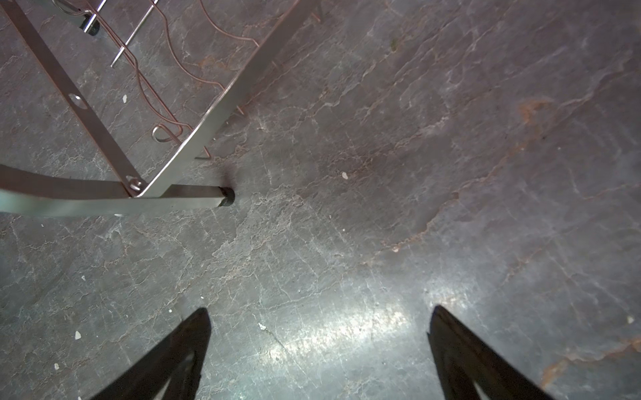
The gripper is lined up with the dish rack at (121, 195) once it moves 99 millimeters to the left and 38 millimeters up.
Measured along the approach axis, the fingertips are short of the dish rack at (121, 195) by 38 millimeters.
